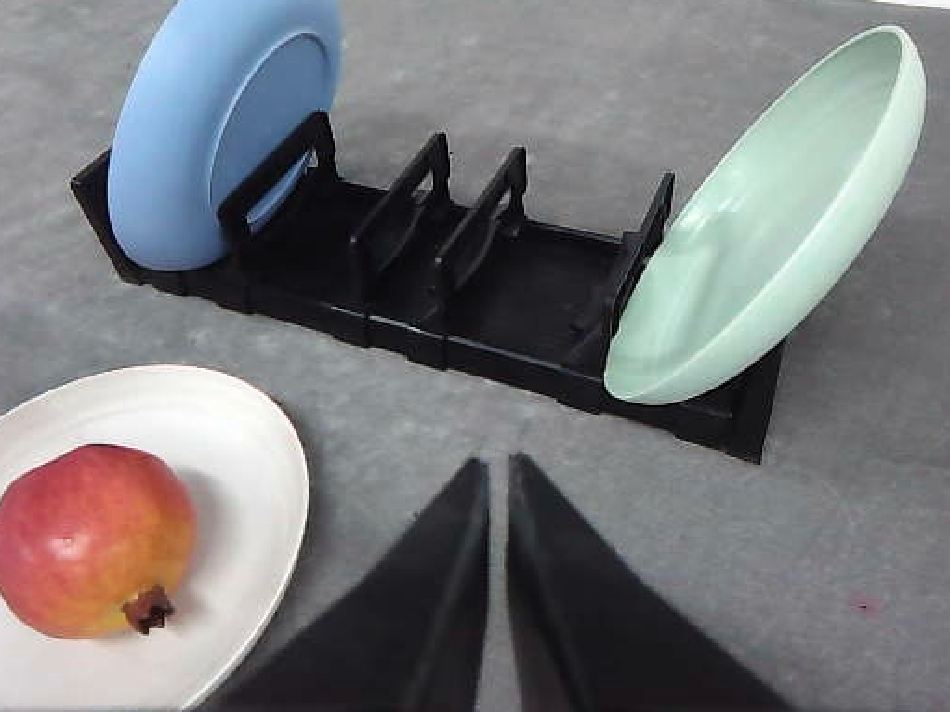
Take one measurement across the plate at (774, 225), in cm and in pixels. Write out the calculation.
Real size ≈ 17.4 cm
Edges: (630, 400), (917, 53)
Apparent size = √((917 - 630)² + (400 - 53)²) = 450 px
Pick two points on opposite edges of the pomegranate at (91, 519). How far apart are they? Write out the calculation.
Real size ≈ 7.7 cm
Edges: (91, 445), (91, 636)
Apparent size = 636 - 445 = 191 px
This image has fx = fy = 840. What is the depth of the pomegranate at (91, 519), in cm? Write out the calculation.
Distance from the camera = focal length × real size / apparent size = 840 × 7.7 / 191 = 33.9 cm
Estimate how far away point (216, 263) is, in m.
0.50
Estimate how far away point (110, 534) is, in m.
0.33
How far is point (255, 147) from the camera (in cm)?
47.5
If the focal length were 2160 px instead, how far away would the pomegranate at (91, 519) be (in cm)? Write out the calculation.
Distance from the camera = focal length × real size / apparent size = 2160 × 7.7 / 191 = 87.1 cm
